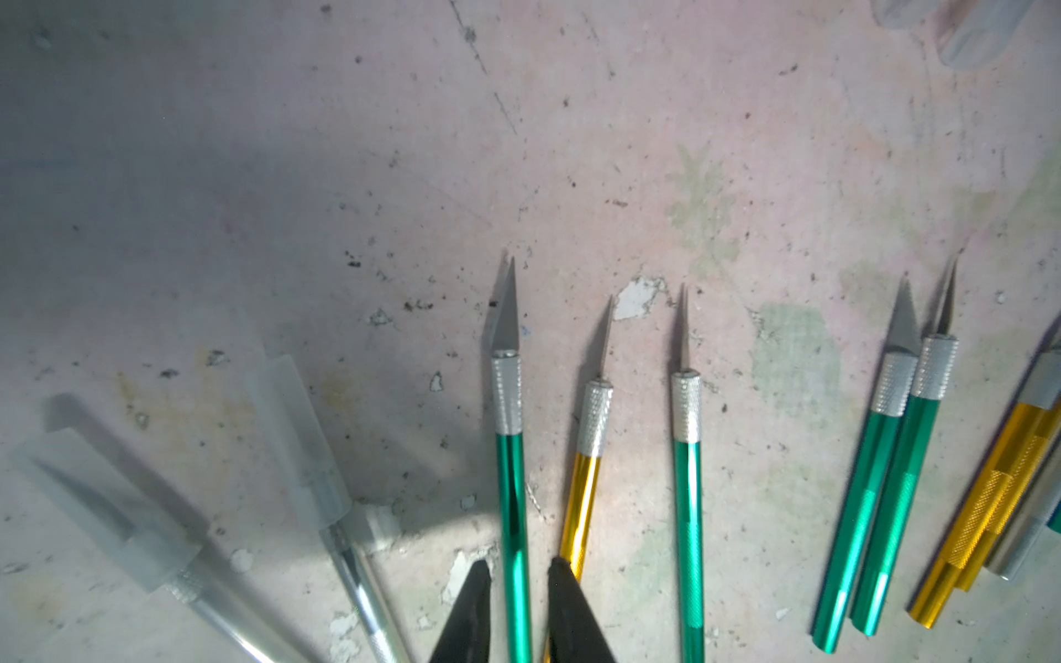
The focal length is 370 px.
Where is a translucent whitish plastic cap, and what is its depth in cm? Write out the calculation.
Pixel: (289, 422)
Edges: (265, 365), (330, 524)
Size in the image = √((330 − 265)² + (524 − 365)²) = 172 px
Actual size ≈ 4.3 cm
Depth = focal length × actual size ÷ size in the image = 370 × 4.3 ÷ 172 = 9.2 cm
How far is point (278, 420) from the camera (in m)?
0.09
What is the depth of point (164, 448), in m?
0.09
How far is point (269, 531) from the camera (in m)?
0.10
